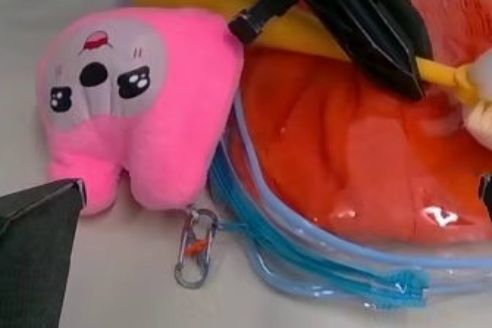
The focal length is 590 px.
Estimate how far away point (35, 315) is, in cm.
7.9
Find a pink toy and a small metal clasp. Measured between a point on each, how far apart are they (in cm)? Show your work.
Pink toy: pixel (138, 83), depth ≈ 22.9 cm
Small metal clasp: pixel (193, 247), depth ≈ 24.2 cm
Offset in the image plane ≈ 7.0 cm
Depth offset = 24.2 - 22.9 = 1.3 cm
Straight-line distance = √(offset in the image plane² + depth offset²) = √(7.0² + 1.3²) = 7.1 cm
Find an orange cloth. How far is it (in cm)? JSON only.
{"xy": [376, 166], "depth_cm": 24.8}
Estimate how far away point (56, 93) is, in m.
0.244
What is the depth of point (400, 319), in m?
0.226
